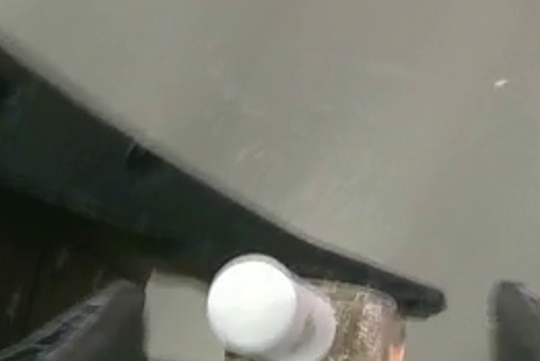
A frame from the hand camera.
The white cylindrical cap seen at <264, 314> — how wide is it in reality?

15 millimetres.

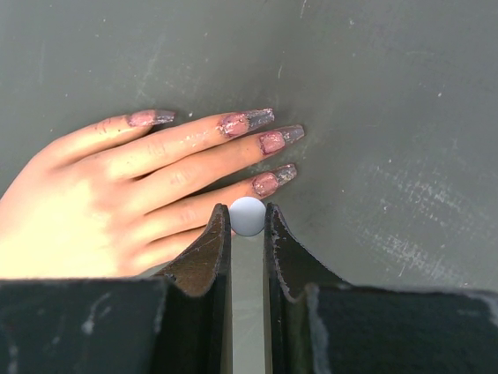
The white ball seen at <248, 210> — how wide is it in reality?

13 millimetres.

